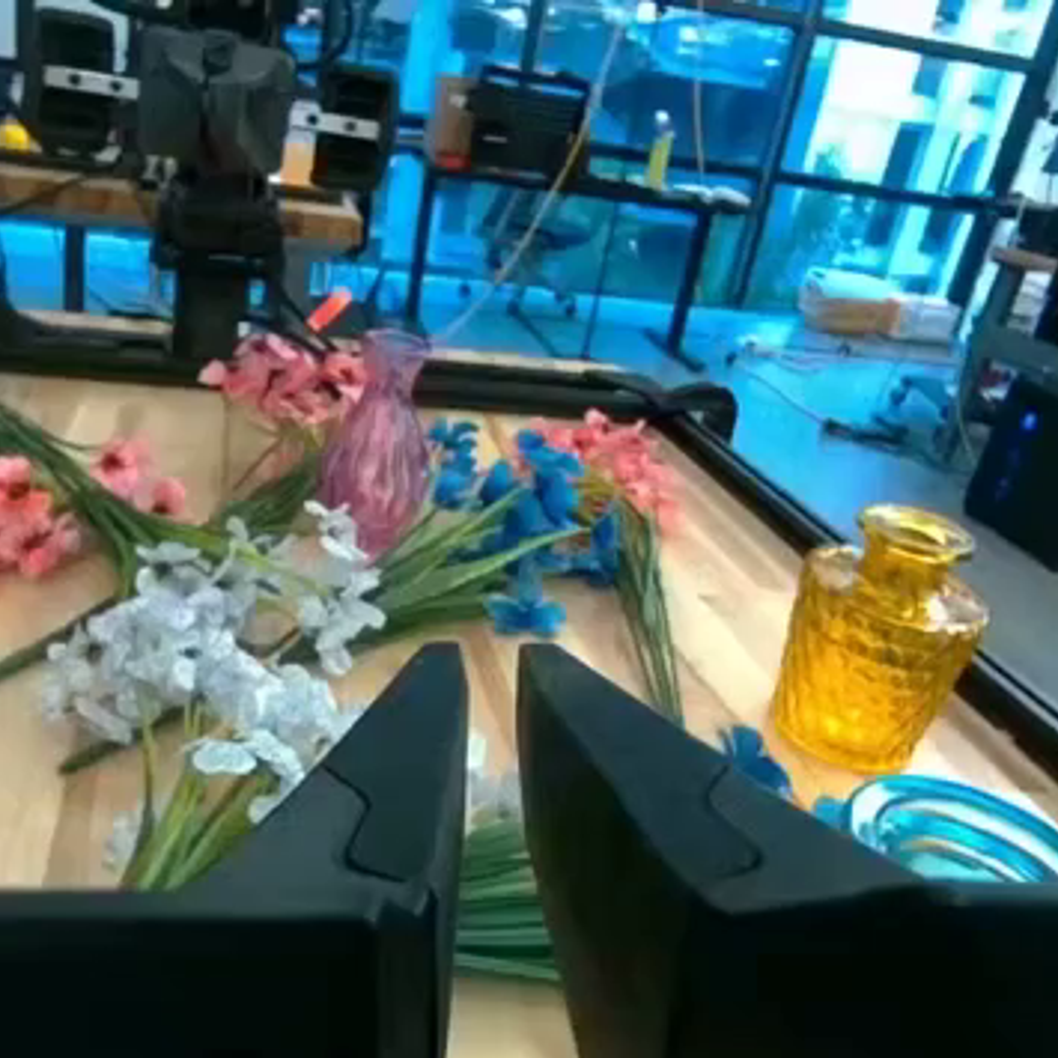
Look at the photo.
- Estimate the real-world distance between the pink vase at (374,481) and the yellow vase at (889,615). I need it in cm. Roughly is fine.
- approximately 25 cm
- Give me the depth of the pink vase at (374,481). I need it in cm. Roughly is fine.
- approximately 50 cm
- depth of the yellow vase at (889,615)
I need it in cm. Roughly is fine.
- approximately 37 cm
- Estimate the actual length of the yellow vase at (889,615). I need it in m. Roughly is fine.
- approximately 0.11 m
